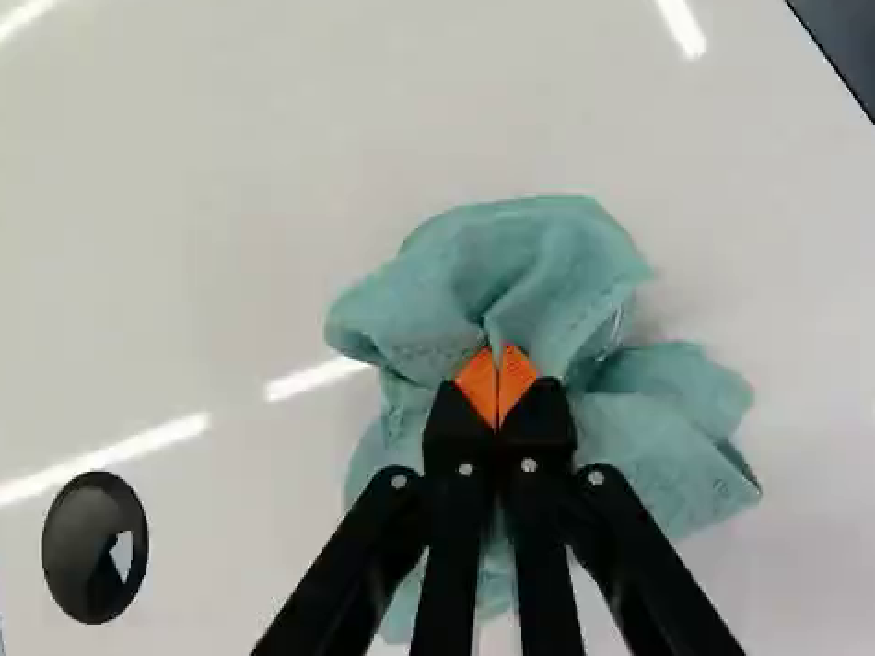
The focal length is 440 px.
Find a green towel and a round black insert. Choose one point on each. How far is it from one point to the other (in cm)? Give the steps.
Green towel: pixel (524, 264), depth ≈ 17.5 cm
Round black insert: pixel (96, 546), depth ≈ 25.5 cm
Offset in the image plane ≈ 29.6 cm
Depth offset = 25.5 - 17.5 = 8.0 cm
Total distance = sqrt(offset in the image plane^2 + depth offset^2) = sqrt(29.6^2 + 8.0^2) = 30.7 cm
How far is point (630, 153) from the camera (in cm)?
24.0
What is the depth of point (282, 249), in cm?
26.9
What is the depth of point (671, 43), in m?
0.248
